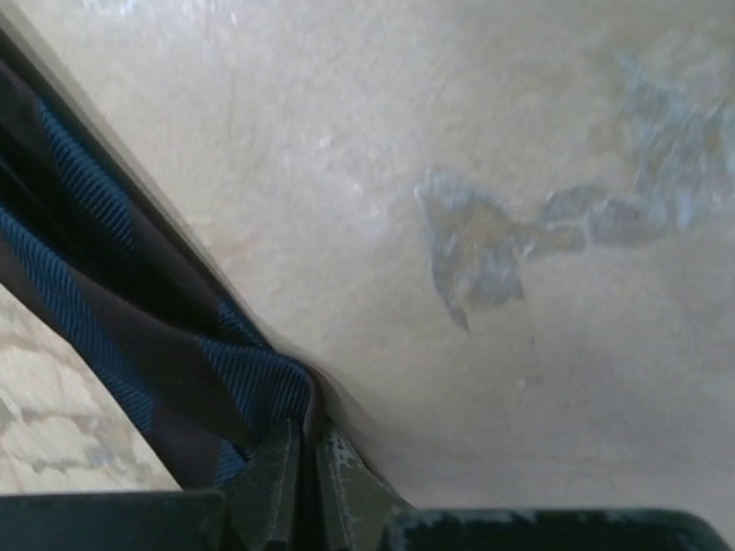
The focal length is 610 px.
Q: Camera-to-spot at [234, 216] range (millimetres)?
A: 134
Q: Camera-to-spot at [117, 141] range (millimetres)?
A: 134
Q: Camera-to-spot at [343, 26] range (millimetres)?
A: 112
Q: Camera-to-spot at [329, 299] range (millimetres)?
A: 137
